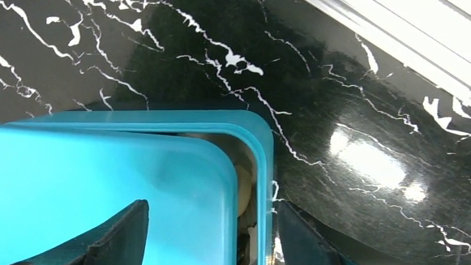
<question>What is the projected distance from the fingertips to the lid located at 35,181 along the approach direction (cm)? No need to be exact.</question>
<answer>3 centimeters</answer>
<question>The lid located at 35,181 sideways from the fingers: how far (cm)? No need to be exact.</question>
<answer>10 centimeters to the left</answer>
